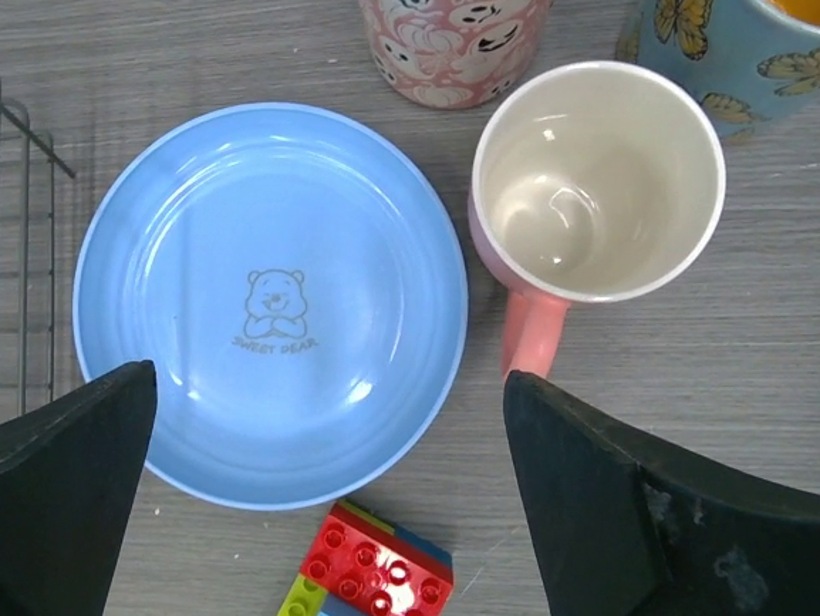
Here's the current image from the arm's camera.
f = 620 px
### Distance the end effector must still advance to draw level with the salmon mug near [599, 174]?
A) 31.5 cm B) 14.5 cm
B) 14.5 cm

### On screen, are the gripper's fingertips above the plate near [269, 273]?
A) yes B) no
B) no

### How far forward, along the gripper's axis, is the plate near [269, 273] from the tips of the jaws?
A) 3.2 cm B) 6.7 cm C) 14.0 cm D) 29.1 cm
C) 14.0 cm

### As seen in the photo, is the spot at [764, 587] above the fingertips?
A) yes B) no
B) no

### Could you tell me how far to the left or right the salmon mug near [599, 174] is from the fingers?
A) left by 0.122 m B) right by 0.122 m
B) right by 0.122 m

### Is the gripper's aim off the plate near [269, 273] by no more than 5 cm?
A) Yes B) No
B) No

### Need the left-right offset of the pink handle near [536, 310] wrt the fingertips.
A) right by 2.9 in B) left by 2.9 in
A) right by 2.9 in

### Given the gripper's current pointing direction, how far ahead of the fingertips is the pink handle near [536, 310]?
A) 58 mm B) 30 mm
A) 58 mm

